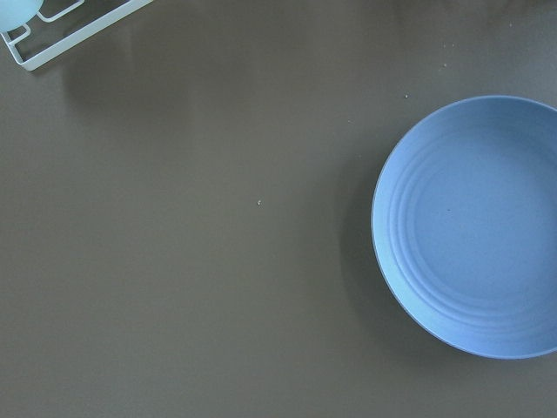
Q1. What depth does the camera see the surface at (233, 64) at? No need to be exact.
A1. 39 centimeters

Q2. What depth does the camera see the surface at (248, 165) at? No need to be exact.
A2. 38 centimeters

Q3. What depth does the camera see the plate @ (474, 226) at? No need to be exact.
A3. 37 centimeters

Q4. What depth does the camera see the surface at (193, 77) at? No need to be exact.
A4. 39 centimeters

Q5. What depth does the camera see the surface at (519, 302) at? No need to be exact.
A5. 36 centimeters

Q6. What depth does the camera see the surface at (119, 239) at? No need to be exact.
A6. 37 centimeters

